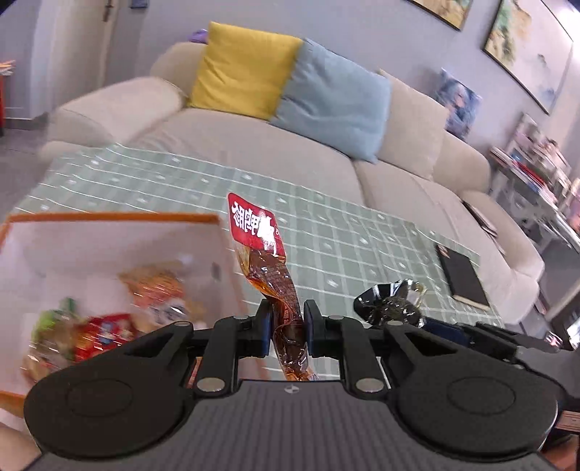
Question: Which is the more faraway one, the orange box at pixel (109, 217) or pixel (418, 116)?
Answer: pixel (418, 116)

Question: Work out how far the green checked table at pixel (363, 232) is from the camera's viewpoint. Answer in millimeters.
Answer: 635 mm.

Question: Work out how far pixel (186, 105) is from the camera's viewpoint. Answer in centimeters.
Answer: Depth: 100.8 cm.

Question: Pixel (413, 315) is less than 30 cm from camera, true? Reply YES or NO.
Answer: YES

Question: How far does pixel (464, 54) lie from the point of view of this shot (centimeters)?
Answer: Looks like 103.2 cm.

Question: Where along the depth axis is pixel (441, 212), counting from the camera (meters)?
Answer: 0.895 m or so.

